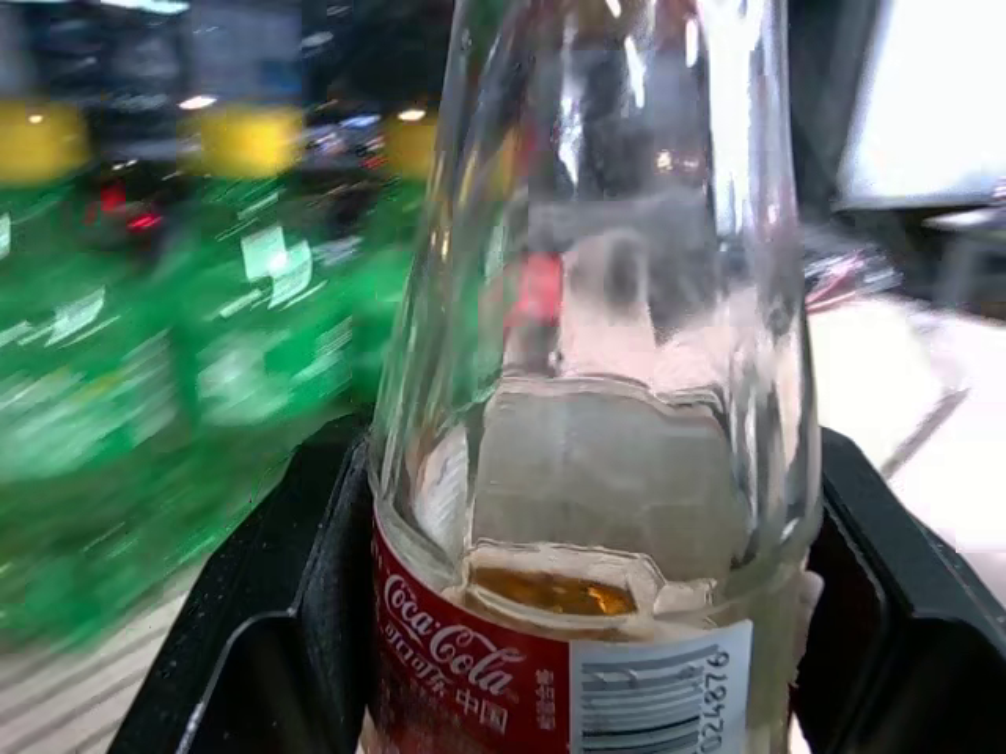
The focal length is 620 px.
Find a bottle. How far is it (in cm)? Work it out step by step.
Location: (263, 333)
Endpoints: (174, 311), (340, 284)
Apparent span = √((340 - 174)² + (311 - 284)²) = 168 px
True span ≈ 5.6 cm
Distance from the camera = focal length × true span / apparent span = 620 × 5.6 / 168 = 20.7 cm
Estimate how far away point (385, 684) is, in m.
0.066
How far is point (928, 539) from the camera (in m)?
0.064
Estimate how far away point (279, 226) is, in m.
0.207
